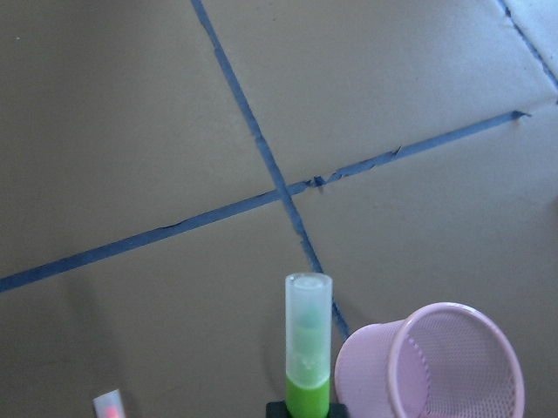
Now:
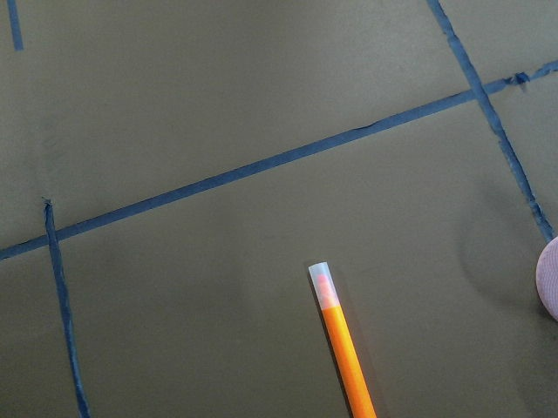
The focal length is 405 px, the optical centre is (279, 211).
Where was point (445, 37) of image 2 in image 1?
[253, 137]
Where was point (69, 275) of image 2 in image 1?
out of view
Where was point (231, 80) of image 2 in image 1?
[15, 165]
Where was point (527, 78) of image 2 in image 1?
[324, 182]
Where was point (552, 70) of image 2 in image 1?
[344, 175]
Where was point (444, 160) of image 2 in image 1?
[251, 260]
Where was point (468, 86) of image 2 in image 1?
[273, 186]
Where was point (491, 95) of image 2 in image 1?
[293, 196]
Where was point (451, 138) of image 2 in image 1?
[258, 237]
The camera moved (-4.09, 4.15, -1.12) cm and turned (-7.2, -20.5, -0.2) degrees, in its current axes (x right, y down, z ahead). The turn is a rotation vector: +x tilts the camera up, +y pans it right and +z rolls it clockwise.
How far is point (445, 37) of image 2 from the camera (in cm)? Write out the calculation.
In image 1: (253, 137)
Lens distortion: small
Without the rotation = (253, 137) rotated by (7.2, 20.5, 0.2) degrees = (404, 78)
Disparity in x = 404 − 445 = -41 px
Pixels from centre = 404 − 279 = 125 px
Depth = (focal length × move right − pixels from centre × move ahead) / disparity = (405 × (-4.09) − 125 × (-1.12)) / (-41) = (-1656.45 − (-140)) / (-41) = -1516.45 / (-41) = 37.0 cm
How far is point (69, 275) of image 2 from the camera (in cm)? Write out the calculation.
In image 1: out of view, so can't triangulate
Depth ≈ 36.2 cm
